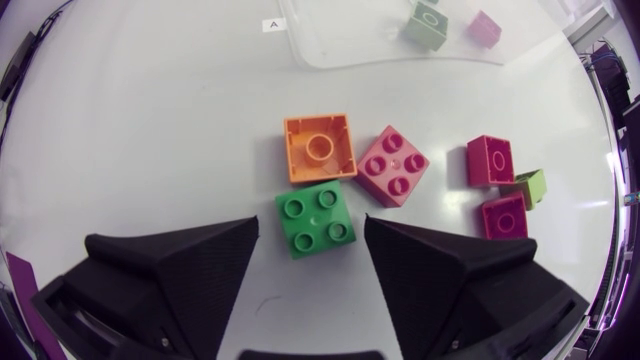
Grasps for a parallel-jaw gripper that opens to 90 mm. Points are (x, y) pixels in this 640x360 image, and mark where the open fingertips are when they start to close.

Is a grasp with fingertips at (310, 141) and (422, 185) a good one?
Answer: No

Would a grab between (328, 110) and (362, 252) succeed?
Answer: Yes

